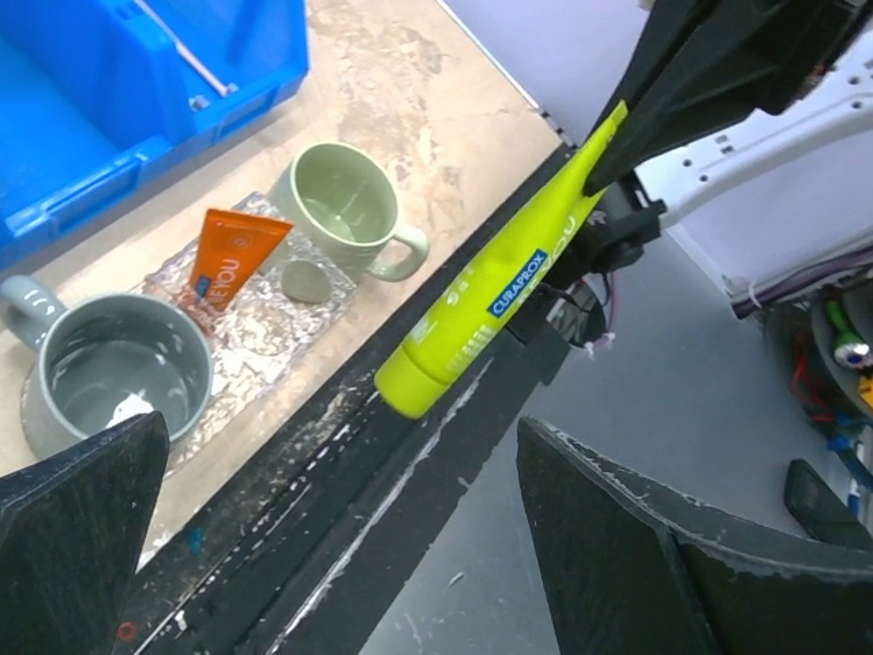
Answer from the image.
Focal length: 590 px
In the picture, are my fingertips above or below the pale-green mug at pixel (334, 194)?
below
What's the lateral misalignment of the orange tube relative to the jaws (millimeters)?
61mm left
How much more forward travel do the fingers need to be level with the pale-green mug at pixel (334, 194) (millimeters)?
327mm
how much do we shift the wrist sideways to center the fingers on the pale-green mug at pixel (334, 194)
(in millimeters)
21mm left
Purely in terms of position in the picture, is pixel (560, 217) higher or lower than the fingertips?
higher
